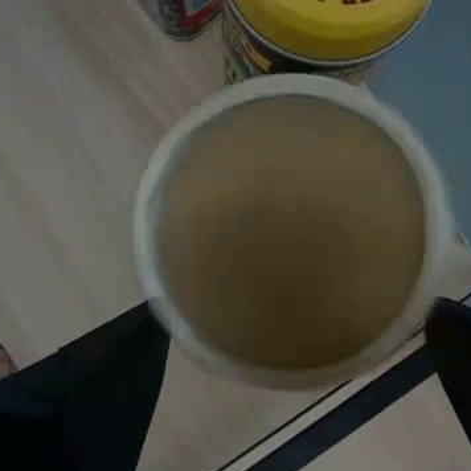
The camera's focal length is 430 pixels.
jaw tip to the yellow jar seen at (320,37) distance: 2.5 inches
